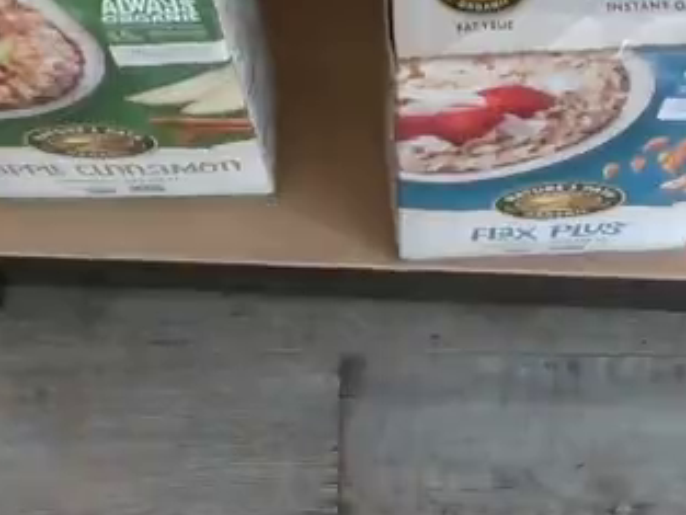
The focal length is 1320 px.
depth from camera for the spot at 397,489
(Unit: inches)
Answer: I'd say 25.0 inches.
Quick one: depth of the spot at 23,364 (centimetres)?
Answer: I'd estimate 66.2 centimetres.
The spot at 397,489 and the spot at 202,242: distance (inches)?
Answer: It's about 6.1 inches.
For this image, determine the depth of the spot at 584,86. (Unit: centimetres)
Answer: It's roughly 41.0 centimetres from the lens.
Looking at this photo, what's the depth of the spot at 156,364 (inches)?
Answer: Looks like 25.9 inches.
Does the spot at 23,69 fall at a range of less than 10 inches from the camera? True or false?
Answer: false
